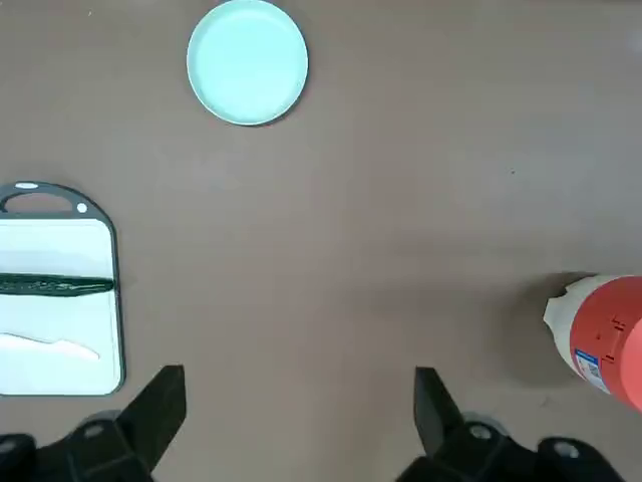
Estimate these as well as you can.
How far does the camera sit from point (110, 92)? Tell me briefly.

That's 61.6 centimeters.

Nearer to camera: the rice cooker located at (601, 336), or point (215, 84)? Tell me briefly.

Should be the rice cooker located at (601, 336).

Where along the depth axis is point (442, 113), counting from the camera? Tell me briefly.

The depth is 61.3 centimeters.

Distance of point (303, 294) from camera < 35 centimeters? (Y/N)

N.

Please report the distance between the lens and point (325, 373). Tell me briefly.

The camera is 66.5 centimeters from point (325, 373).

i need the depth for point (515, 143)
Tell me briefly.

That's 61.7 centimeters.

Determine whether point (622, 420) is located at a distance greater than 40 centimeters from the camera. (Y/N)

Y.

